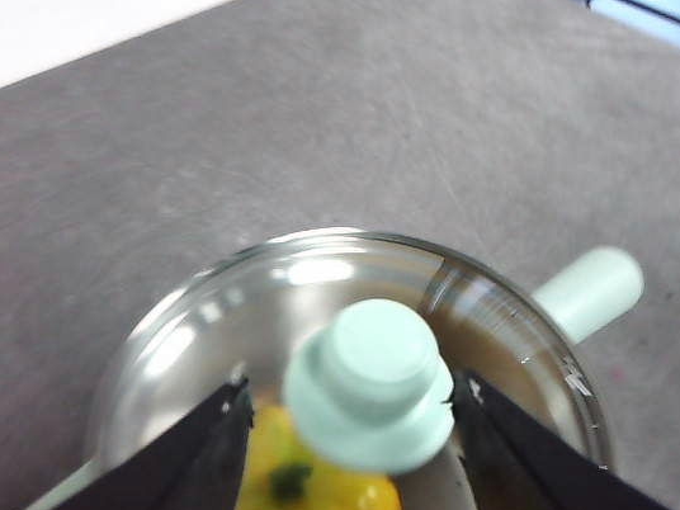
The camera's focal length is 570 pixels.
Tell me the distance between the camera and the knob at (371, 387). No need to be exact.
0.14 m.

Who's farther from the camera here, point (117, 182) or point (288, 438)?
Point (117, 182).

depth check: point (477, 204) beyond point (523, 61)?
No.

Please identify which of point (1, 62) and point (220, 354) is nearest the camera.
Point (220, 354).

